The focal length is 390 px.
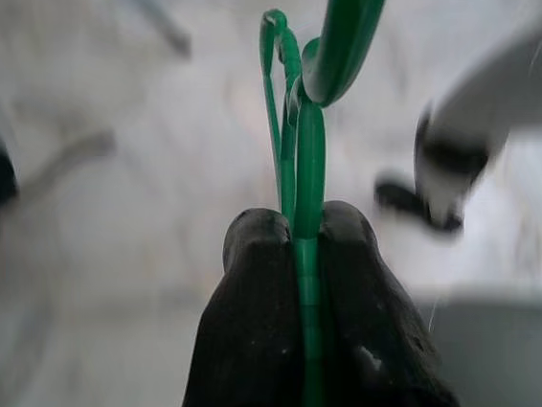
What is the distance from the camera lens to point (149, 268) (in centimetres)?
82.9

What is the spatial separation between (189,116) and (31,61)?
0.42 metres

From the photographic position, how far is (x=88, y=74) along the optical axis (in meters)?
0.90

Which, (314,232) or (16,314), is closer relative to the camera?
(314,232)

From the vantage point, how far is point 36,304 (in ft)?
2.73

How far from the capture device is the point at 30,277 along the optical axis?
841 mm

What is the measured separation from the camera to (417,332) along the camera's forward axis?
0.205 feet

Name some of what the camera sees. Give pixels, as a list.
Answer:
- green wire (305, 260)

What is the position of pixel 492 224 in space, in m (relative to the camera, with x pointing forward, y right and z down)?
(0.794, 0.456, 0.043)

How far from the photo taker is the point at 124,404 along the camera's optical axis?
80.4cm

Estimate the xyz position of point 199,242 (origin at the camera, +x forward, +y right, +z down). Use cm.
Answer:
(82.8, -15.2, 8.4)

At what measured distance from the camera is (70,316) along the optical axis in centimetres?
82.7

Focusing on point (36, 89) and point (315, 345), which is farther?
point (36, 89)

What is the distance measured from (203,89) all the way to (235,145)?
15.3cm

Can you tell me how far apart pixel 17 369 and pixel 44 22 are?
2.657 feet

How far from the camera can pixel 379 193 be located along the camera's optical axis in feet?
2.61

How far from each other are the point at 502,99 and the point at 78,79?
90.0 cm
